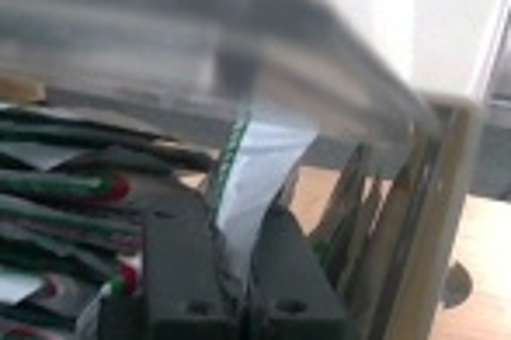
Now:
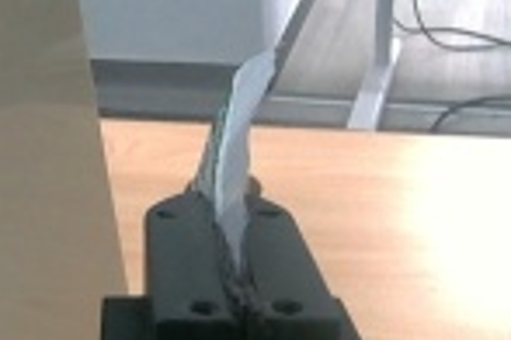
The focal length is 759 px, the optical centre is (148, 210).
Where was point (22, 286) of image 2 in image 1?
out of view
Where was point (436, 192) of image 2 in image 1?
out of view
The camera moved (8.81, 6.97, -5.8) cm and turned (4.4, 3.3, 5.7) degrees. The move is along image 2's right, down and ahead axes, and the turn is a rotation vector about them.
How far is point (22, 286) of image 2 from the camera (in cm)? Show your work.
Match in image 1: out of view, so can't triangulate
Estimated depth ≈ 23.0 cm
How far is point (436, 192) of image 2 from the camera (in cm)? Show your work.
Match in image 1: out of view, so can't triangulate
Estimated depth ≈ 45.7 cm
